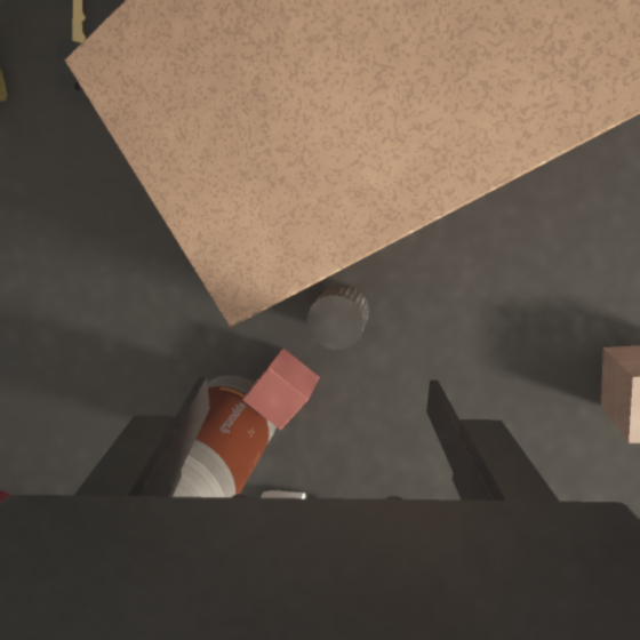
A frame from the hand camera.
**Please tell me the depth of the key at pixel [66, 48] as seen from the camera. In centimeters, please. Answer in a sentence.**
Looking through the camera, the key at pixel [66, 48] is about 21.6 cm away.

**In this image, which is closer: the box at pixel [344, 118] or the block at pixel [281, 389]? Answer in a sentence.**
Looking at the box at pixel [344, 118] and the block at pixel [281, 389], what sits nearer the lens is the box.

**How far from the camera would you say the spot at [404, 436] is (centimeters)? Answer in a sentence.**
In camera coordinates, the spot at [404, 436] has a depth of 24.9 cm.

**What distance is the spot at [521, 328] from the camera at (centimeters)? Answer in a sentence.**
The distance between the lens and the spot at [521, 328] is 21.3 cm.

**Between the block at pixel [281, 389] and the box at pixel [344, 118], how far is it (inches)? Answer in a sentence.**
The box at pixel [344, 118] and the block at pixel [281, 389] sit about 5.3 in from each other.

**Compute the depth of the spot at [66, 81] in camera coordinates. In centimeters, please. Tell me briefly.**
The spot at [66, 81] sits 22.2 cm from the camera.

